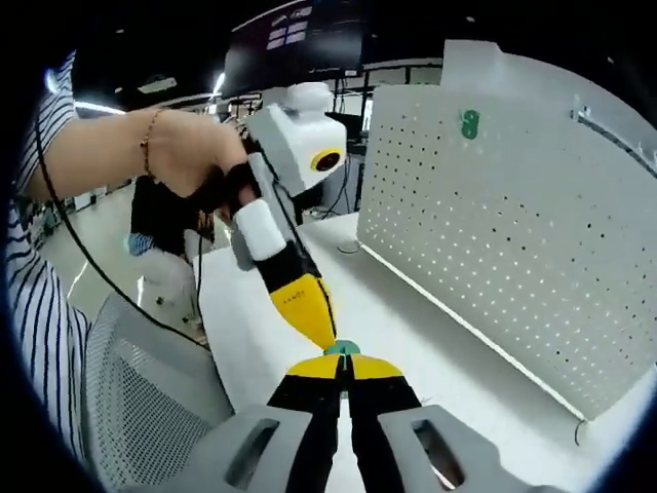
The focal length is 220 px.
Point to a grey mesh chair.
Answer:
(133, 411)

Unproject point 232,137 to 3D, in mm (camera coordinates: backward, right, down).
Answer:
(-129, -80, -85)

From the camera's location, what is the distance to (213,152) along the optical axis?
0.13 m

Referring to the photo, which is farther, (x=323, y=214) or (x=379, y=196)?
(x=323, y=214)

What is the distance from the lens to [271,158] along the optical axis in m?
0.13

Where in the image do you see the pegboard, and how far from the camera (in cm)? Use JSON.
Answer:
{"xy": [513, 236], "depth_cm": 22.7}

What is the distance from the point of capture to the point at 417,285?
1.347 ft

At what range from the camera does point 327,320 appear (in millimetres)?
128

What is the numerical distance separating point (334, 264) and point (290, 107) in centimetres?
35.5

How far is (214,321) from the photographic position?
0.998 feet

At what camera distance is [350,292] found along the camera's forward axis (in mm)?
395

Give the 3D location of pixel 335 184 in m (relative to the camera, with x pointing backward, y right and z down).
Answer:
(-2.456, -0.073, -0.796)

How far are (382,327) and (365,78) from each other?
4.90m

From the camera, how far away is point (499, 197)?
0.760ft

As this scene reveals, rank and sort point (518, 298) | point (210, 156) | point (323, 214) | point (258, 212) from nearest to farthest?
1. point (258, 212)
2. point (210, 156)
3. point (518, 298)
4. point (323, 214)

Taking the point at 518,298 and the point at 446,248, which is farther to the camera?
the point at 446,248

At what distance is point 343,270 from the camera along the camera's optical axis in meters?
0.45

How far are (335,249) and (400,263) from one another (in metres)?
0.16

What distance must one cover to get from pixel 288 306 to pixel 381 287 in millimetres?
310

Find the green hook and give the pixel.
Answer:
[344, 349]

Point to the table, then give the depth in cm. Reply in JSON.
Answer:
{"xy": [452, 370], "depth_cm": 25.8}
